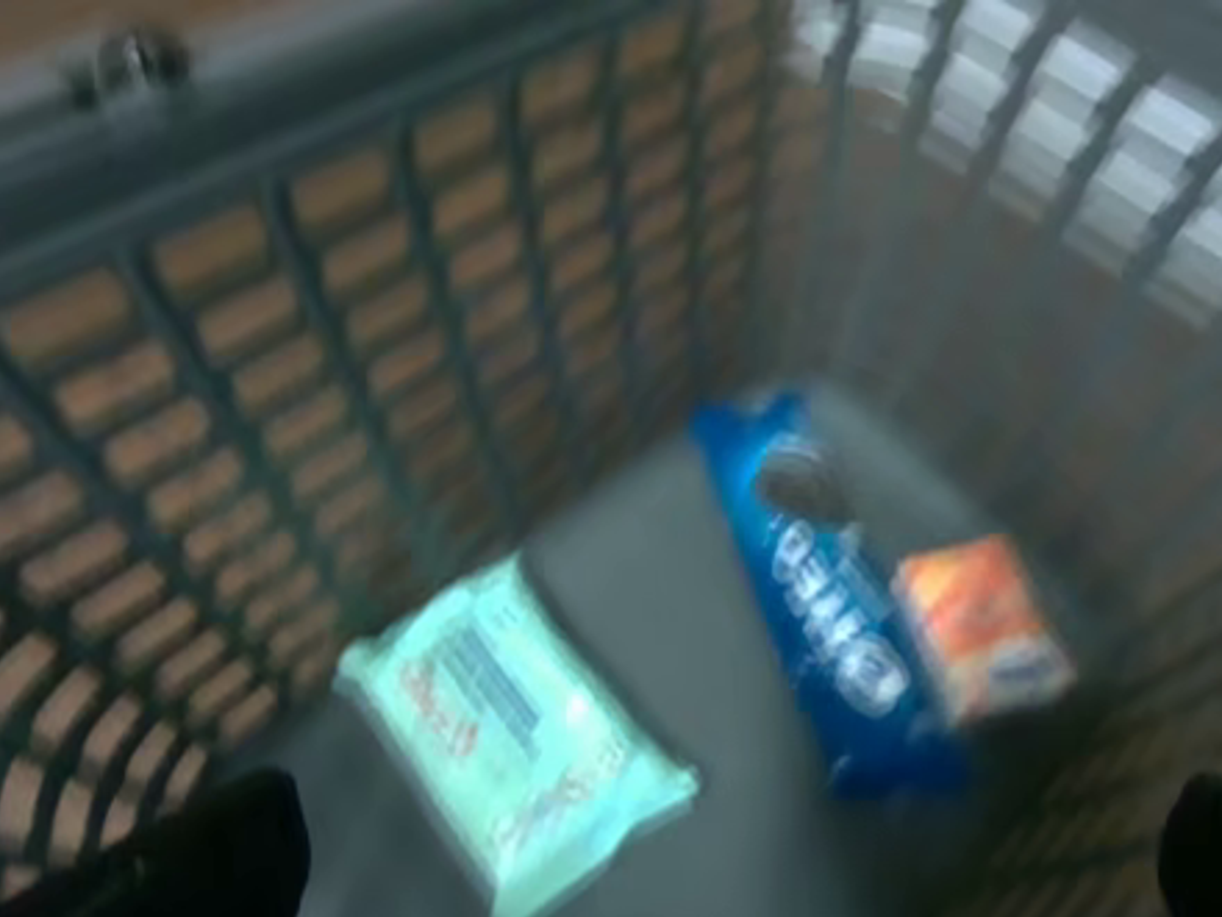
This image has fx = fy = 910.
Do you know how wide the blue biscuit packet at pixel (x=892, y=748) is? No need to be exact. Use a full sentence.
The blue biscuit packet at pixel (x=892, y=748) has a width of 5 cm.
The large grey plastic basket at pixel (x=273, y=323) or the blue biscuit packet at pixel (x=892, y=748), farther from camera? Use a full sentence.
When the large grey plastic basket at pixel (x=273, y=323) and the blue biscuit packet at pixel (x=892, y=748) are compared by camera distance, the farther is the blue biscuit packet.
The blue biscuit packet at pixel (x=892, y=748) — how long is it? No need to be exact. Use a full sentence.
The maximum extent of the blue biscuit packet at pixel (x=892, y=748) is roughly 18 cm.
